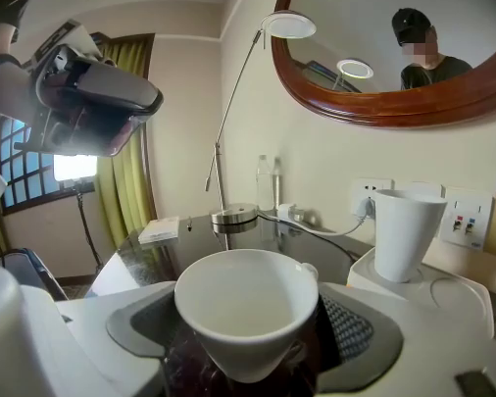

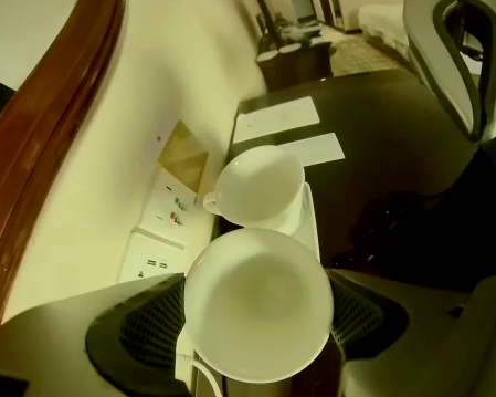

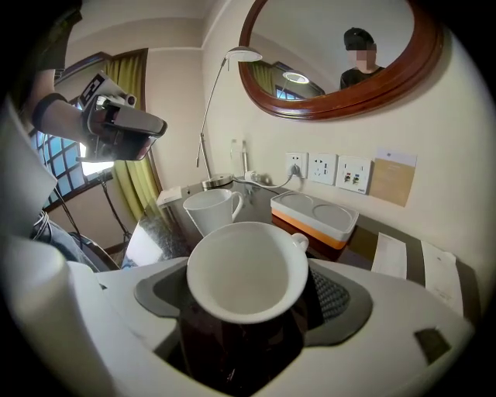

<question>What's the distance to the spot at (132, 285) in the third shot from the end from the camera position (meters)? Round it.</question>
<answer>0.19 m</answer>
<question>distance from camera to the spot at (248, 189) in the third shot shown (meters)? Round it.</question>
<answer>0.49 m</answer>
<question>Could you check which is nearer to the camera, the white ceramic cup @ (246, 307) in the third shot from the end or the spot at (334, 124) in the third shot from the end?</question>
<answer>the white ceramic cup @ (246, 307) in the third shot from the end</answer>
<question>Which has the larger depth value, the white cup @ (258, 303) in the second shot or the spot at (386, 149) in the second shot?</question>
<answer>the spot at (386, 149) in the second shot</answer>
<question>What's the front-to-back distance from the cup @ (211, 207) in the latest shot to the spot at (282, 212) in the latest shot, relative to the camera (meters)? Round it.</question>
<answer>0.10 m</answer>
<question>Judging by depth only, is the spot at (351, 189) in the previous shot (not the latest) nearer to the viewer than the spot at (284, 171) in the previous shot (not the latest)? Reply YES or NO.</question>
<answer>NO</answer>
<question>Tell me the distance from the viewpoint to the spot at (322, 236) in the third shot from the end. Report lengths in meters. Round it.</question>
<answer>0.33 m</answer>
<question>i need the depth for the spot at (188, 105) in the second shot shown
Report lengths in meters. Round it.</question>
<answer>0.29 m</answer>
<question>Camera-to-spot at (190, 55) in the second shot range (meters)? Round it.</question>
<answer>0.30 m</answer>
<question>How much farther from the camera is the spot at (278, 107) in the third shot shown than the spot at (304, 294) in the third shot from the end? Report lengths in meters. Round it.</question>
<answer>0.25 m</answer>
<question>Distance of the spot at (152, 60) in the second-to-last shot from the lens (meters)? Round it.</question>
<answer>0.21 m</answer>
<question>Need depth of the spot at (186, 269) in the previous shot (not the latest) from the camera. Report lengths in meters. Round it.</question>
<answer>0.23 m</answer>
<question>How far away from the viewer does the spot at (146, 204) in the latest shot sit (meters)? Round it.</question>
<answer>0.99 m</answer>
